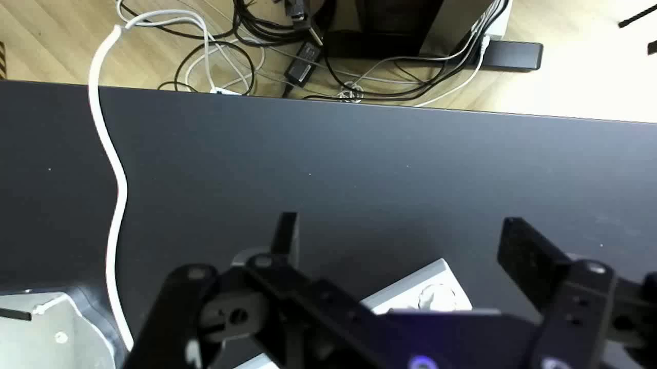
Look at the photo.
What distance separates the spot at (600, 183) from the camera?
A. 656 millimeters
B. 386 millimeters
B
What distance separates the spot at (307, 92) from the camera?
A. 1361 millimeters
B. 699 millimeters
A
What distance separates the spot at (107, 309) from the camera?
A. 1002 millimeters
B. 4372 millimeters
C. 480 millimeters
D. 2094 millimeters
C
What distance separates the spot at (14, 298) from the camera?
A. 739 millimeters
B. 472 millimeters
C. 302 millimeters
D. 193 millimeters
B
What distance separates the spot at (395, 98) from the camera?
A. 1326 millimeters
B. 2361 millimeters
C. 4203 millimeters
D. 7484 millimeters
A
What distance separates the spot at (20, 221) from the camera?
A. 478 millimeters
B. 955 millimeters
A
